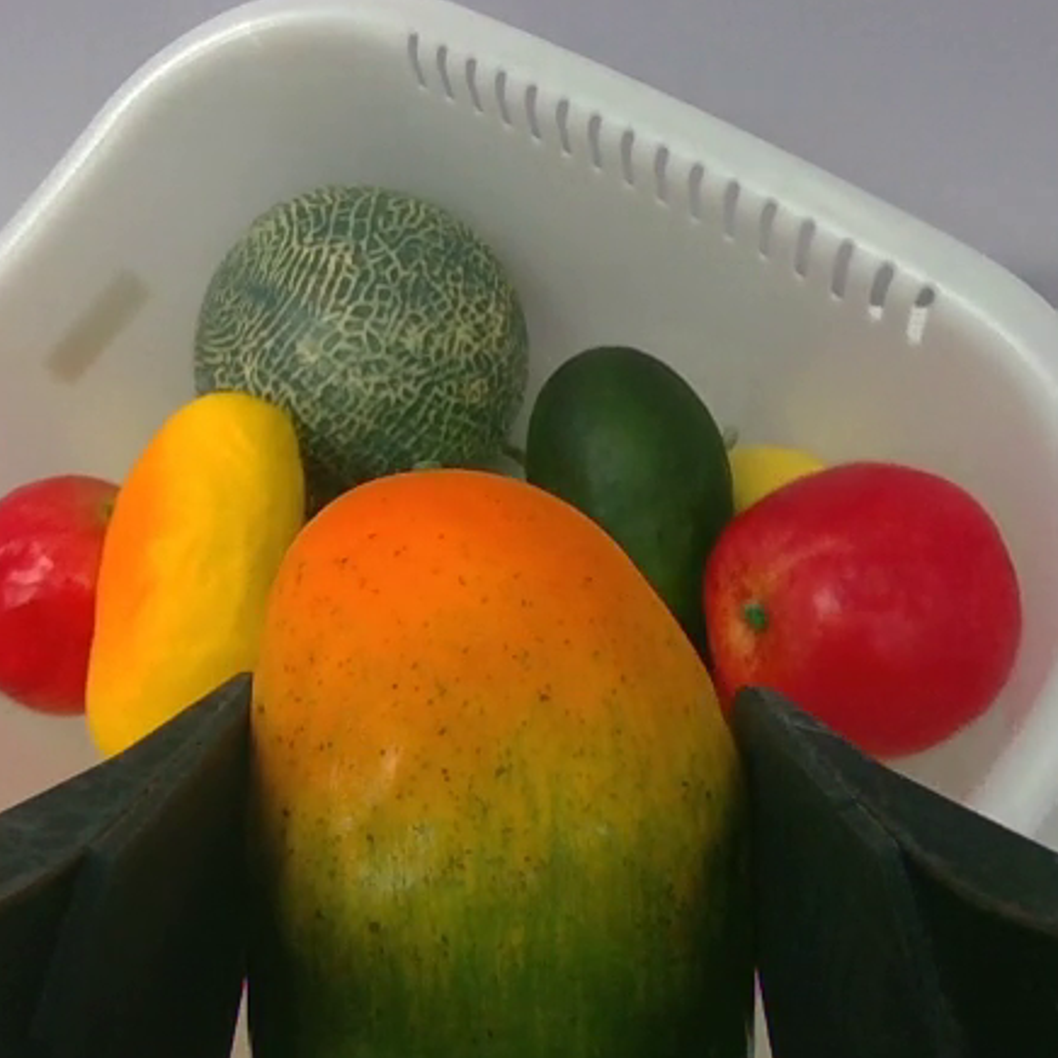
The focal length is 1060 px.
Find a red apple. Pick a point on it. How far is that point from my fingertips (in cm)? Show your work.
Where the fingertips would meet: pixel (502, 703), depth ≈ 14.9 cm
Red apple: pixel (862, 612), depth ≈ 24.7 cm
Ahead = object depth - fingertip depth = 24.7 - 14.9 = 9.8 cm
Right of the fingertips ≈ 8.3 cm
Down from the fingertips ≈ -0.9 cm
Straight-line distance = √(ahead² + right² + down²) = √(9.8² + 8.3² + (-0.9)²) = 12.9 cm
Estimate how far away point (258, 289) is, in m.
0.335
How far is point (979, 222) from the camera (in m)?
0.386
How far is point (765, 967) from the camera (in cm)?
12.4
